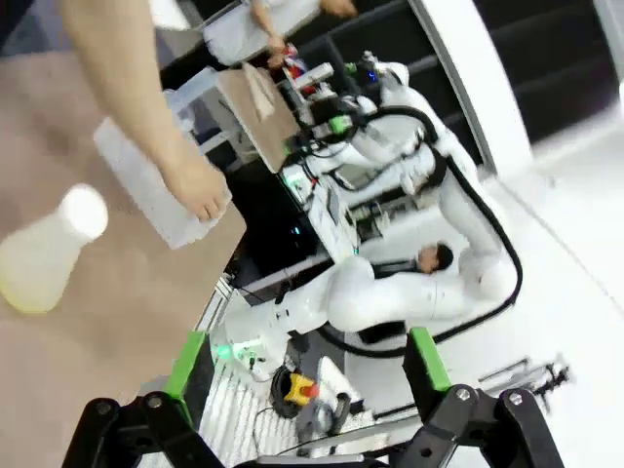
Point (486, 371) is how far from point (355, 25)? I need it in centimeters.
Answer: Roughly 413.9 centimeters in a straight line.
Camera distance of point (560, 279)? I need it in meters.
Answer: Somewhere near 2.527 meters.
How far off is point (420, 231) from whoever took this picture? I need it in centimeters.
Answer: Roughly 443.5 centimeters.
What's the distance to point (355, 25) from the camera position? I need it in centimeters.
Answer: Maybe 392.6 centimeters.
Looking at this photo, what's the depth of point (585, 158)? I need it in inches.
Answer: Roughly 134.8 inches from the viewpoint.
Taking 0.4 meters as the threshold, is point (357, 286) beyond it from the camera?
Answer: yes
